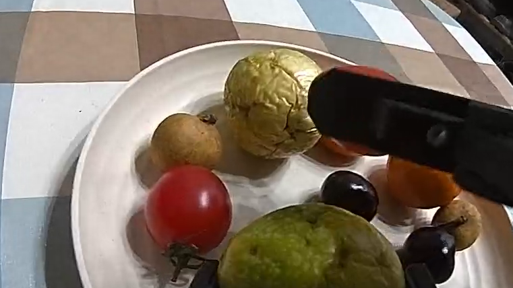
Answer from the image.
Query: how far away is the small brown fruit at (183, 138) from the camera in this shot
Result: 16.0 cm
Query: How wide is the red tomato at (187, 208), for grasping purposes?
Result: 3.2 cm
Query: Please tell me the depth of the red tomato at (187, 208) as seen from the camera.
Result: 13.9 cm
